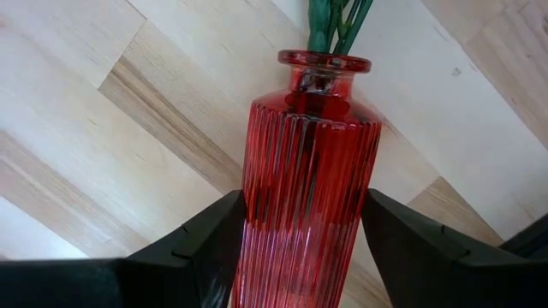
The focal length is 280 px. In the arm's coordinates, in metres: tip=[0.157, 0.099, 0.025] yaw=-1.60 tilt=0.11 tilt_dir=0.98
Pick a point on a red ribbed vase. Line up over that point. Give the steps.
Red ribbed vase: at (301, 188)
Spot straight below the gripper: (304, 201)
Error right in the picture ~ -0.001 m
Error up in the picture ~ 0.010 m
Picture right, in the arm's axes = (cos(yaw), sin(yaw)) = (cos(-1.60), sin(-1.60)) = (-0.029, -1.000)
Picture up, in the arm's axes = (-sin(yaw), cos(yaw)) = (1.000, -0.029)
Move = error right * picture right + error up * picture up = -0.001 * (-0.029, -1.000) + 0.010 * (1.000, -0.029) = (0.010, 0.001) m
New position = tip + move = (0.157, 0.099) + (0.010, 0.001) = (0.167, 0.100) m
Distance to move = sqrt(0.010**2 + 0.001**2) = 0.010 m
Lined up before moving (within 0.02 m)? 0.010 < 0.02, so yes
